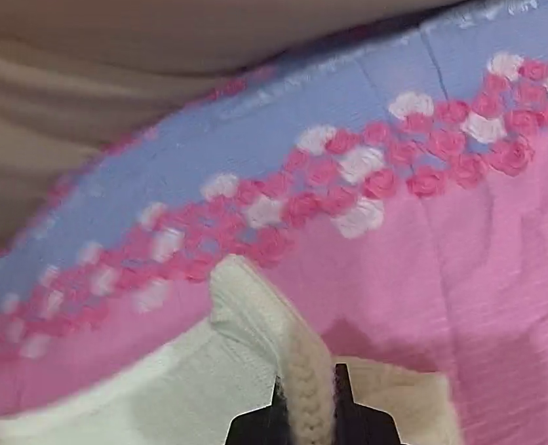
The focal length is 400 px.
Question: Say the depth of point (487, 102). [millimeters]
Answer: It's 302 mm away.

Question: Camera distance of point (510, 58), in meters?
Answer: Looks like 0.320 m.

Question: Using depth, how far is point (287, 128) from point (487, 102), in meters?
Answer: I get 0.196 m.

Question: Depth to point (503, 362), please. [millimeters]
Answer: It's 180 mm away.

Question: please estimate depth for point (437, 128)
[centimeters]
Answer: Around 31.1 cm.

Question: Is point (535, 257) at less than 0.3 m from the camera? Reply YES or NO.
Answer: YES

